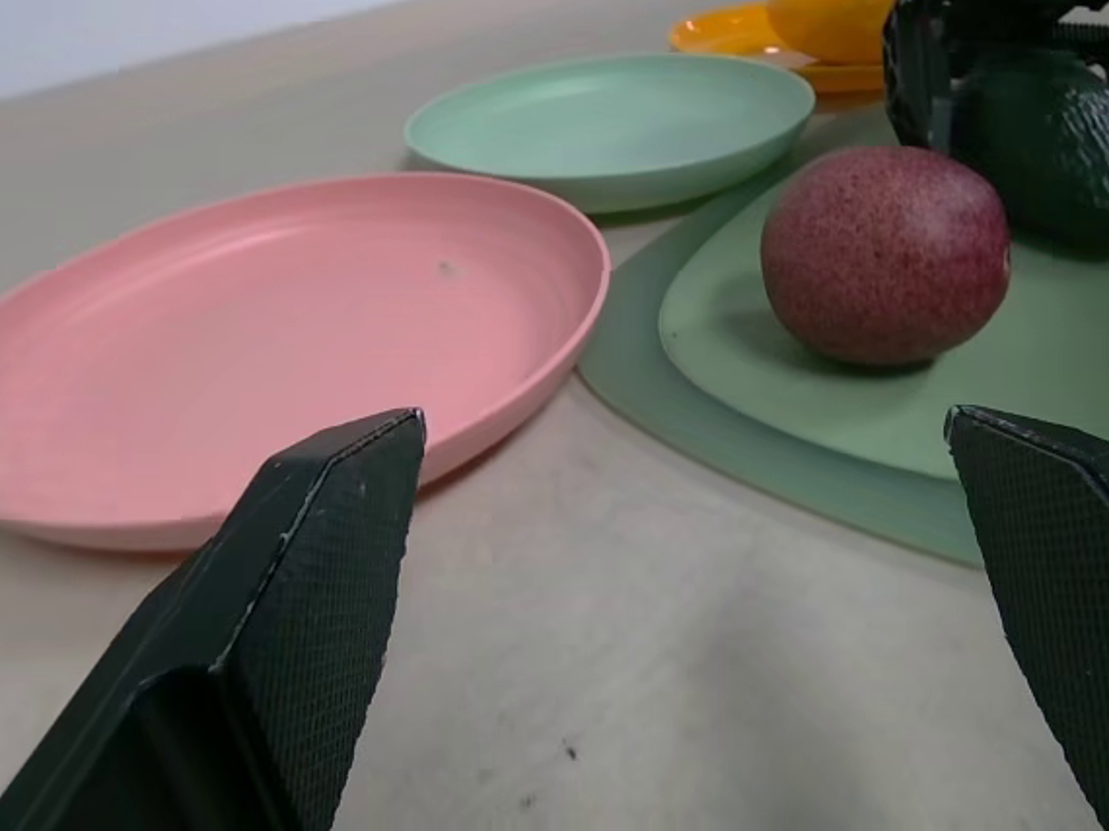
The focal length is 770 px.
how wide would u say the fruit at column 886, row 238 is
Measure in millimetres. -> Approximately 59 mm.
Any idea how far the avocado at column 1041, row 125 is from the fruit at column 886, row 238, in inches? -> They're about 4.3 in apart.
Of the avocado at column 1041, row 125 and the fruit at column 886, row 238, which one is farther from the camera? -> The avocado is farther.
